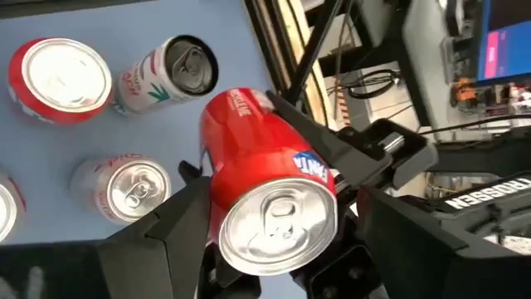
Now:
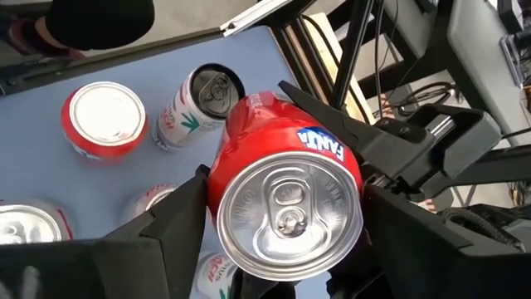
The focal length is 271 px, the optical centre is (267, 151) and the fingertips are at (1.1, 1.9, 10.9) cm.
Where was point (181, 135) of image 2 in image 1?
[145, 103]
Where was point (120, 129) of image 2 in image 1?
[83, 95]
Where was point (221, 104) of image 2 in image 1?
[195, 79]
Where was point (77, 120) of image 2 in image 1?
[31, 78]
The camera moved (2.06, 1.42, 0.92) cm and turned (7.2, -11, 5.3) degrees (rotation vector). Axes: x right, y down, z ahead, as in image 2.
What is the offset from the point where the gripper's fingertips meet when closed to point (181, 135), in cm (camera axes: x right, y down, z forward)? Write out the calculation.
In image 1: (145, 103)
Lens distortion: small
With the camera's turn undone = (145, 103) rotated by (-7.2, 11, -5.3) degrees = (202, 148)
Parallax in x = 202 - 181 = 21 px
Pixels from centre = 202 - 267 = -65 px
Depth = (focal length * move right - pixels from centre * move ahead) / parallax = (271 * 2.06 - (-65) * 0.92) / 21 = (558.26 - (-59.8)) / 21 = 618.06 / 21 = 29.4 cm
Right of the camera = (x - centre x) * depth / focal length = (181 - 267) * 29.4 / 271 = -9.3 cm
Down from the camera = (y - centre y) * depth / focal length = (135 - 151) * 29.4 / 271 = -1.7 cm
Offset = (right, down, depth) - fingertips = (-9.3, -1.7, 29.4) - (1.1, 1.9, 10.9) = (-10.4, -3.6, 18.5) cm
Would the fingertips close on that exact spot? no
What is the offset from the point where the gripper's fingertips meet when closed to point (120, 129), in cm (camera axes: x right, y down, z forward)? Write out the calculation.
In image 1: (83, 95)
Lens distortion: small
With the camera's turn undone = (83, 95) rotated by (-7.2, 11, -5.3) degrees = (150, 147)
Parallax in x = 150 - 120 = 30 px
Pixels from centre = 150 - 267 = -117 px
Depth = (focal length * move right - pixels from centre * move ahead) / parallax = (271 * 2.06 - (-117) * 0.92) / 30 = (558.26 - (-107.64)) / 30 = 665.9 / 30 = 22.2 cm
Right of the camera = (x - centre x) * depth / focal length = (120 - 267) * 22.2 / 271 = -12.0 cm
Down from the camera = (y - centre y) * depth / focal length = (129 - 151) * 22.2 / 271 = -1.8 cm
Offset = (right, down, depth) - fingertips = (-12.0, -1.8, 22.2) - (1.1, 1.9, 10.9) = (-13.1, -3.7, 11.3) cm
Would the fingertips close on that exact spot? no
